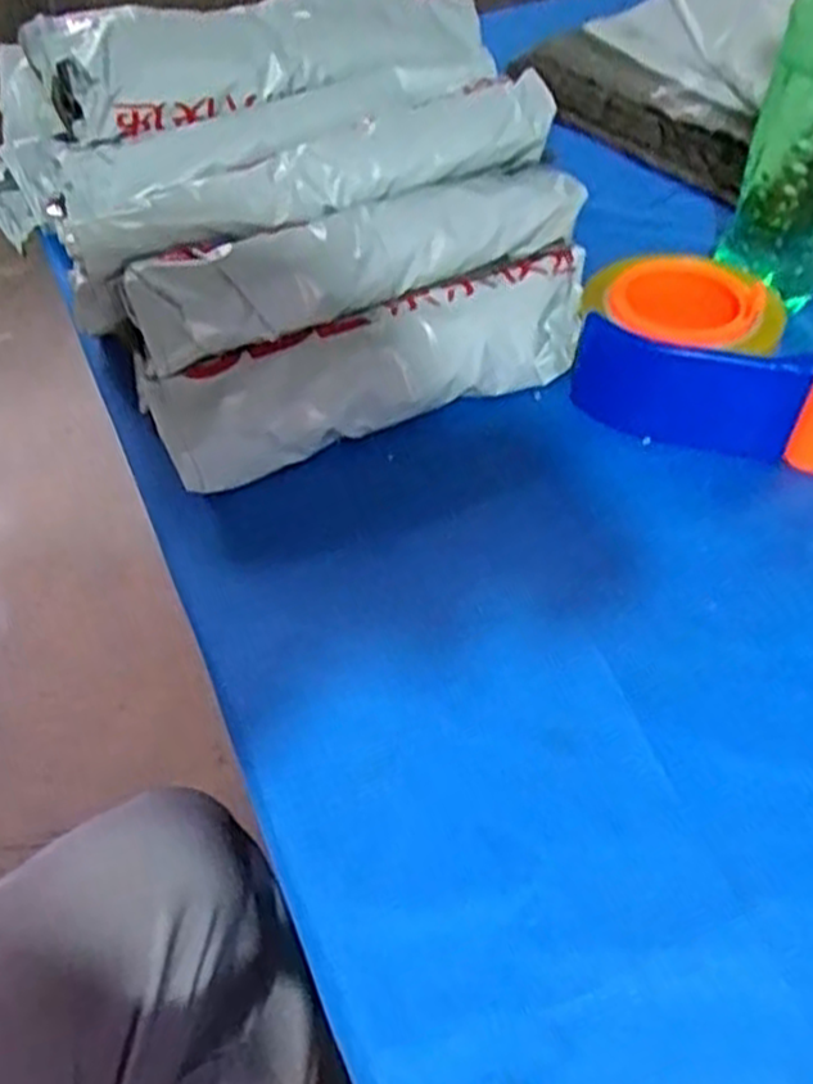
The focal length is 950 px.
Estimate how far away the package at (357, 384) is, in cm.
52.6
